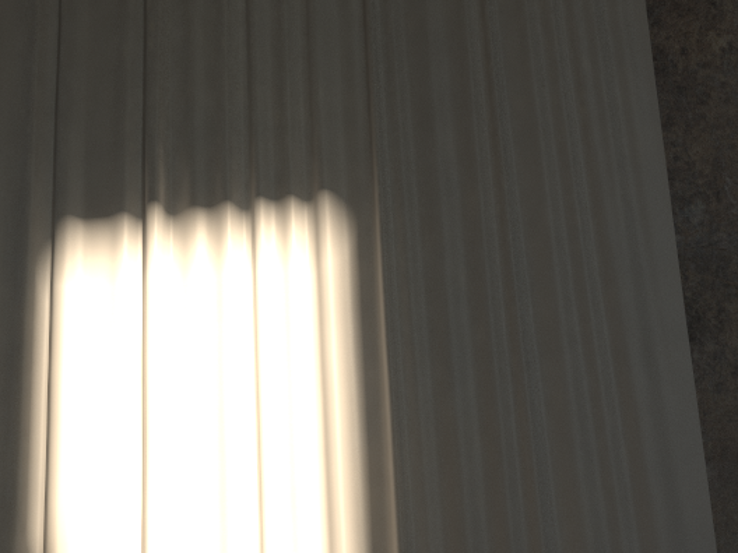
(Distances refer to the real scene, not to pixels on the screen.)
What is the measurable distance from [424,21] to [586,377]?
2398mm

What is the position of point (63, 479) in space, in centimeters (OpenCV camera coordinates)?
(-173, 115, 679)

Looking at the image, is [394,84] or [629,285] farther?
[394,84]

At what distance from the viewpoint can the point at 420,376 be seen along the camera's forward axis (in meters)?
6.78

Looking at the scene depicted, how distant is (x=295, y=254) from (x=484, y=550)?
6.59 ft

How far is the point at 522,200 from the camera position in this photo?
23.4 feet

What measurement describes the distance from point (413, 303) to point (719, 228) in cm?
175

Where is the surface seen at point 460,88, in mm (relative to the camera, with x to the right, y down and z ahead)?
(530, -1095, 7373)

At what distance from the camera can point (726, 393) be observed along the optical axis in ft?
22.0

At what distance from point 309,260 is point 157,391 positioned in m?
1.17

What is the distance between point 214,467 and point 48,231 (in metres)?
1.88

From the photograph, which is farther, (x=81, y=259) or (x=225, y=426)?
(x=81, y=259)

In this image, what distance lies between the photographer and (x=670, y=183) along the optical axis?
23.5ft

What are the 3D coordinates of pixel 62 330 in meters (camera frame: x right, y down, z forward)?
(-1.80, 0.31, 7.10)

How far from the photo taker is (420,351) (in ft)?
22.4

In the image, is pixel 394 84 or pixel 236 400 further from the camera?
pixel 394 84

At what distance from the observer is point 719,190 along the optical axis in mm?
7122

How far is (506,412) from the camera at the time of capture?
6626 mm

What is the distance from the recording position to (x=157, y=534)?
6588mm

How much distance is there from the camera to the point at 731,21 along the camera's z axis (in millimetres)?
7484

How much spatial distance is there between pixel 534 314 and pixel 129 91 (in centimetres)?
287
